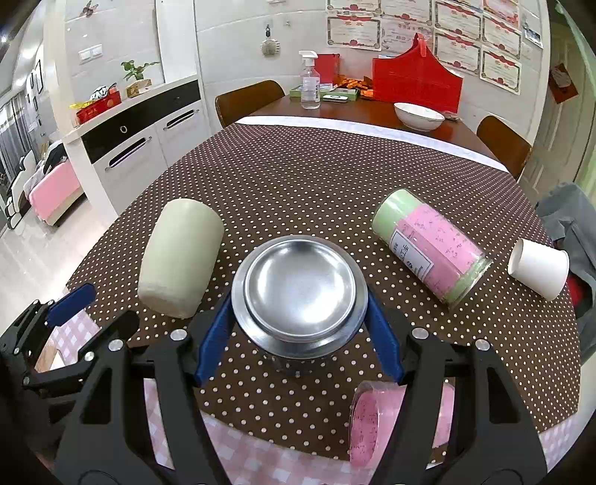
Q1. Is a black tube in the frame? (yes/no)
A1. no

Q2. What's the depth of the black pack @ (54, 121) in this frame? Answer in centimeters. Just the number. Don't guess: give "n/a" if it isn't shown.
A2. n/a

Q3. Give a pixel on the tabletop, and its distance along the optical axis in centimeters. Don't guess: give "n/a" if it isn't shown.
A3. (316, 179), 38.1 cm

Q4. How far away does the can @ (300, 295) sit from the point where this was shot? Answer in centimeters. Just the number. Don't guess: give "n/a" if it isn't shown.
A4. 9.9

